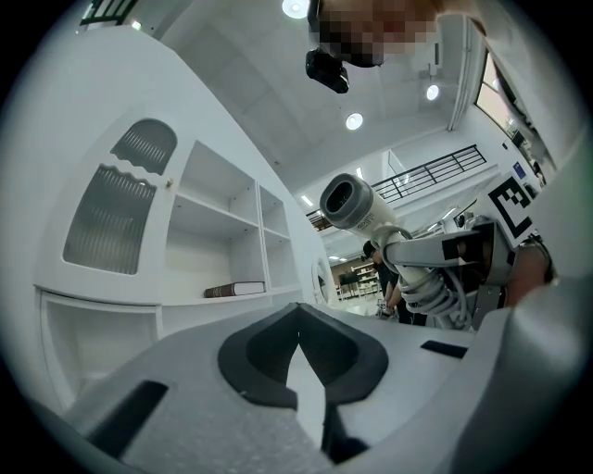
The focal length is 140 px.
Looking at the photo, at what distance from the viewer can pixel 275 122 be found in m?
3.460

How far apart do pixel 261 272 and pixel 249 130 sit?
456.1 cm

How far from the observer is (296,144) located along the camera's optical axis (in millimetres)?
4229

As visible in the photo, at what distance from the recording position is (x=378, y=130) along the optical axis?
371.5 cm

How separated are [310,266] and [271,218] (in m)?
0.870

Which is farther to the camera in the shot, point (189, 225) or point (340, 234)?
point (340, 234)

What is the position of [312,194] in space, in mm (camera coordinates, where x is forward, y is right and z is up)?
(5423, 663, 1645)

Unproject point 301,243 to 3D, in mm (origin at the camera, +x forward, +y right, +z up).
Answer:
(1611, 64, -92)

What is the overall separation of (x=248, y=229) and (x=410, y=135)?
5885mm

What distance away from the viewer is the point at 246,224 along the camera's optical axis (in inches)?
24.15

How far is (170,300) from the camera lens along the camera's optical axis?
253mm

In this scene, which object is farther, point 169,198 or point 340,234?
point 340,234

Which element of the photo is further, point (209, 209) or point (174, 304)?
point (209, 209)

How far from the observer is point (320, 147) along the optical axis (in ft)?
14.641

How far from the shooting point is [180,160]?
1.198 ft

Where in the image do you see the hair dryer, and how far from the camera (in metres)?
(357,205), 0.145 metres

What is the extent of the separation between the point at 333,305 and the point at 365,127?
555.1 centimetres

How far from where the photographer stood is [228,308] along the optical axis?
61.5 cm
